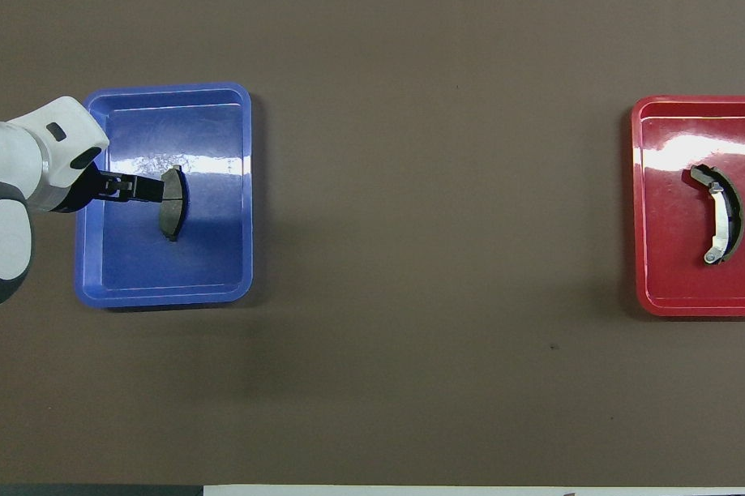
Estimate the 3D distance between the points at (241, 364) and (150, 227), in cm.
25.1
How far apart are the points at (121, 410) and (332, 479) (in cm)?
32.9
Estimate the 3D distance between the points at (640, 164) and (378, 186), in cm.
40.4
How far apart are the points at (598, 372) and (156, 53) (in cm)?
85.3
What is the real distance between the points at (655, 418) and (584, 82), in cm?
52.3
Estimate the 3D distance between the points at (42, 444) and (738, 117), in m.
1.159
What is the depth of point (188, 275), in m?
0.842
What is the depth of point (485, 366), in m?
0.837
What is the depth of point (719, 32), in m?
0.888
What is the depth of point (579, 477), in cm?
81.3
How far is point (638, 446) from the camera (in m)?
0.816
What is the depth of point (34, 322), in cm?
84.2
